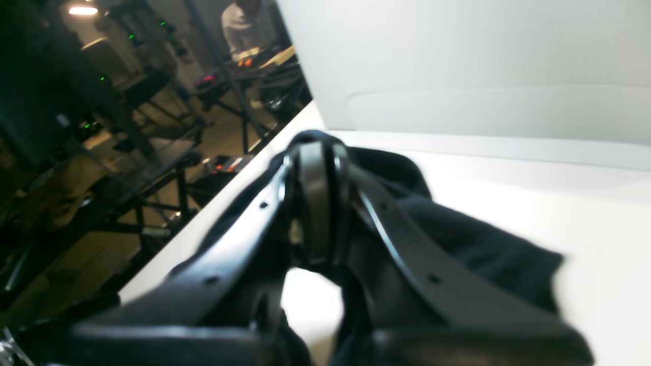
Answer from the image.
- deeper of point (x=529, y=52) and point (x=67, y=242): Point (x=67, y=242)
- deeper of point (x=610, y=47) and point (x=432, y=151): Point (x=432, y=151)
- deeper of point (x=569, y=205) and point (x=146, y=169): Point (x=146, y=169)
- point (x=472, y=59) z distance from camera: 47.6 cm
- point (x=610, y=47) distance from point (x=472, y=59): 17.4 cm
